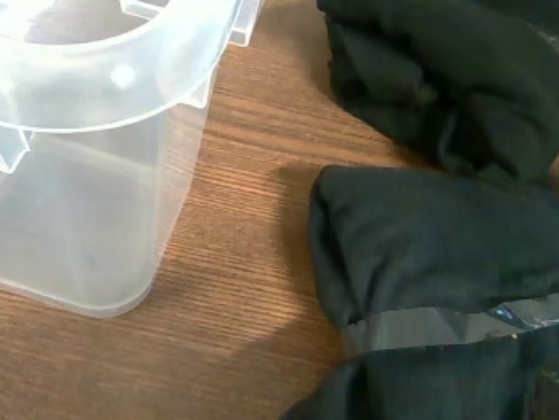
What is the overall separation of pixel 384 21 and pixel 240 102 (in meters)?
0.078

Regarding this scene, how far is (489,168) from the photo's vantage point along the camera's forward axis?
0.227m

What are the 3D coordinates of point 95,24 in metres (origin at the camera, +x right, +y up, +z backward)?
(-0.099, 0.099, -0.274)

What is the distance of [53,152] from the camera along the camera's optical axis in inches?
4.92

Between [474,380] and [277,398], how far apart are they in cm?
6.8

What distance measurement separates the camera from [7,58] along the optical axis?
94 millimetres

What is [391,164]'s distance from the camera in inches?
10.32

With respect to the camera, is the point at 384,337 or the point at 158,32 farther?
the point at 384,337

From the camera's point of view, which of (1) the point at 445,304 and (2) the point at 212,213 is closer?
(1) the point at 445,304

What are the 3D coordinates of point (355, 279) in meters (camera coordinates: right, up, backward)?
(0.026, -0.024, -0.185)

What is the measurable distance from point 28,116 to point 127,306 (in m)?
0.109

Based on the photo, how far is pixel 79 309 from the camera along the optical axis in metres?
0.191

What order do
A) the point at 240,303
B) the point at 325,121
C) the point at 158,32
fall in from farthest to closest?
the point at 325,121 > the point at 240,303 > the point at 158,32

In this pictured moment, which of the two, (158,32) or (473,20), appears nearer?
(158,32)

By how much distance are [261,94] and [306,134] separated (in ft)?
0.110

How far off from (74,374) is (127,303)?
0.031m

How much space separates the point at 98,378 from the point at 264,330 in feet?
0.208

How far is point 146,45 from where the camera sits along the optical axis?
0.099 metres

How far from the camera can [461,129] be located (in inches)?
9.20

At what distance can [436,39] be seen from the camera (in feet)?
0.746

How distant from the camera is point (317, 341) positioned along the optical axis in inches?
8.01

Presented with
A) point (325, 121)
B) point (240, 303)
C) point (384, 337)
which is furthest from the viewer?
point (325, 121)

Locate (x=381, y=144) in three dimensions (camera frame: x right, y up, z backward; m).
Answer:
(0.051, 0.033, -0.268)
